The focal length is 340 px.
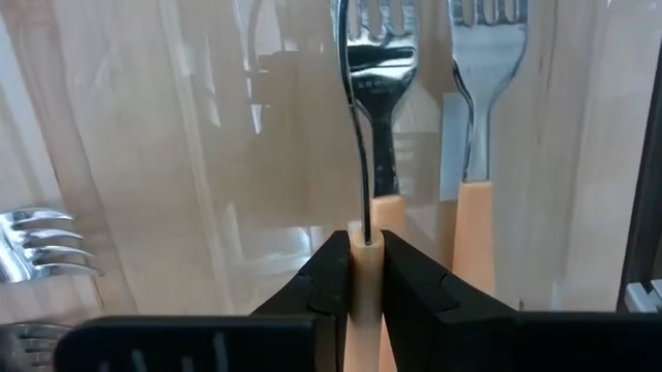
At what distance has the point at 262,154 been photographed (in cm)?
11.8

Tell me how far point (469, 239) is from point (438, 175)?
27mm

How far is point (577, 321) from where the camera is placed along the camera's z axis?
0.115 ft

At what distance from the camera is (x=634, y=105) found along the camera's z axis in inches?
5.19

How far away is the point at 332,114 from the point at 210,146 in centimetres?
4.4

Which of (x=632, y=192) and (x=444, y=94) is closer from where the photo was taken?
(x=444, y=94)

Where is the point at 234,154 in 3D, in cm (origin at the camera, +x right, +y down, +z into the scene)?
(-3.5, -1.2, 11.7)

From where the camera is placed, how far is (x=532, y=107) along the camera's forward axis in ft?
0.415

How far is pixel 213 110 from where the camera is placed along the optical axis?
11.3 centimetres

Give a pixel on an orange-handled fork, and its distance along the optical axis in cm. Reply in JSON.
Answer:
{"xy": [370, 62], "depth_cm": 10.2}

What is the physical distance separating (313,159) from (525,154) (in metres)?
0.084

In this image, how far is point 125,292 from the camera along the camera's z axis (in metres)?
0.125

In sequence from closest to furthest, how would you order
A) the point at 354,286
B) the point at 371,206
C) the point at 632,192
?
the point at 354,286, the point at 371,206, the point at 632,192

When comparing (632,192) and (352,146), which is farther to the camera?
(632,192)

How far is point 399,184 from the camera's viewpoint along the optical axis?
0.412 feet

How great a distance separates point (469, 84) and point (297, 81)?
2.30 inches

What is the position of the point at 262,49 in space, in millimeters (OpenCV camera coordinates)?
(-23, -46, 110)

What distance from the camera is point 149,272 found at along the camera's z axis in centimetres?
12.4
